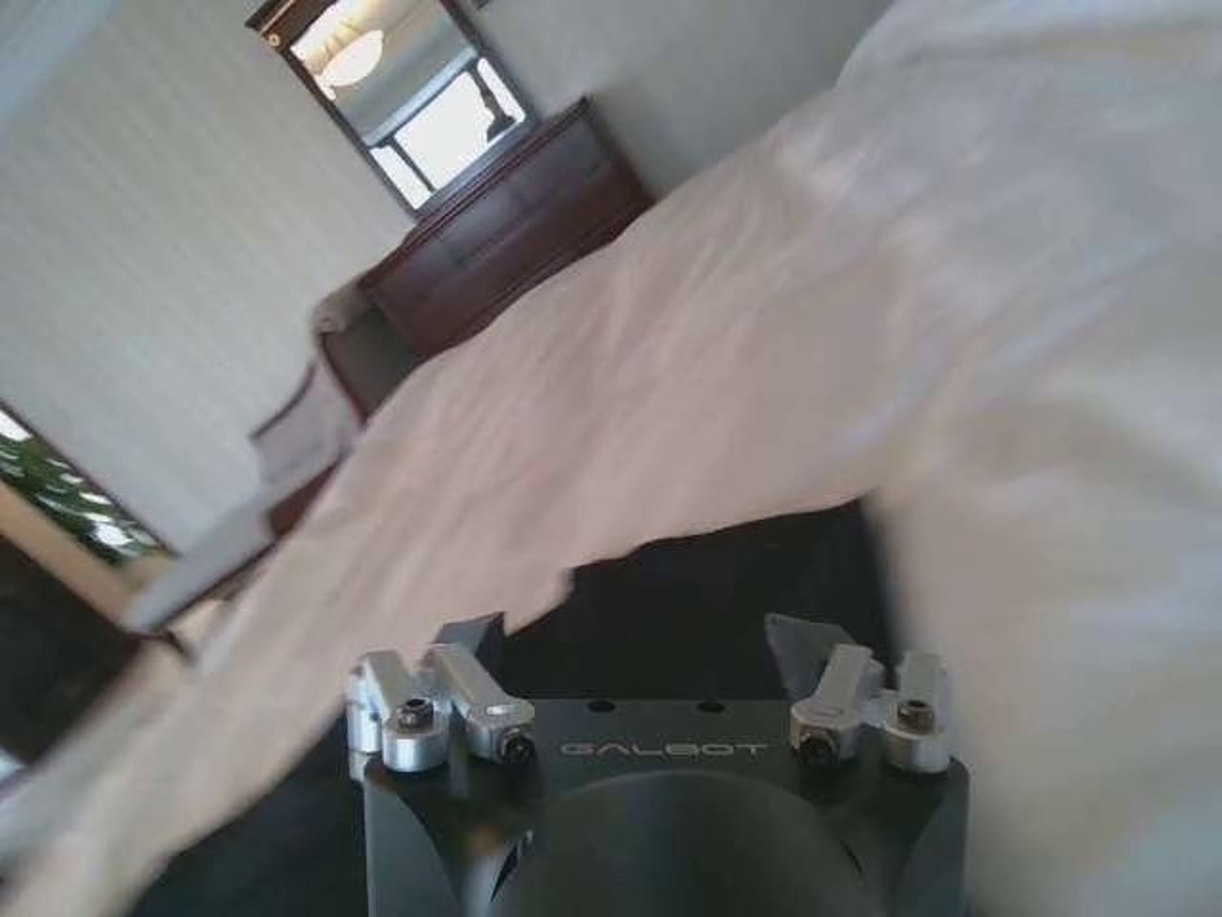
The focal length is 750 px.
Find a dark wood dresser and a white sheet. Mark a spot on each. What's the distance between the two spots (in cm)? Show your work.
Dark wood dresser: at (562, 191), depth ≈ 282.9 cm
White sheet: at (936, 300), depth ≈ 46.0 cm
Gap across the image ≈ 100.1 cm
Depth gap = 282.9 − 46.0 = 236.9 cm
Total distance = √(gap across the image² + depth gap²) = √(100.1² + 236.9²) = 257.2 cm
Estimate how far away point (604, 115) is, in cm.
313.9
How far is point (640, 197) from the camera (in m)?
2.83
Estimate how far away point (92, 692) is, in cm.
424.4
